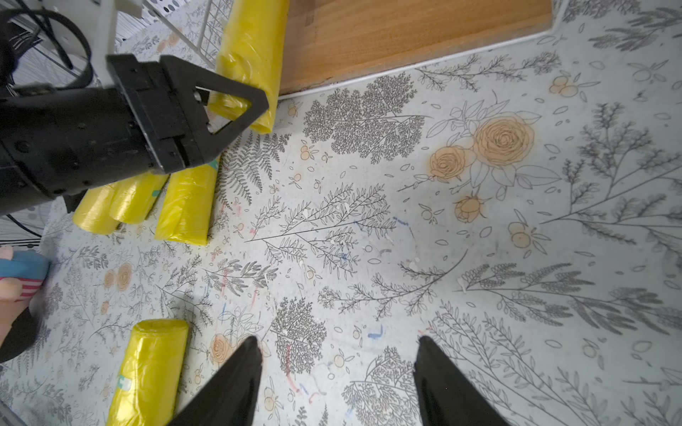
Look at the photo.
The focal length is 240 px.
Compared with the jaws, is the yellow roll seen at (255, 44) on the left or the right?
left
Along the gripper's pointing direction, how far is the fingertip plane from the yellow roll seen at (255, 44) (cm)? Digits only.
20
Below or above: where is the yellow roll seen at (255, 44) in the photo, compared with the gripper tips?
above
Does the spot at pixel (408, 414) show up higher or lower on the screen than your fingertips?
lower
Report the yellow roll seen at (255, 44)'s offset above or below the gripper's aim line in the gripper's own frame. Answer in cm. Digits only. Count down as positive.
-12
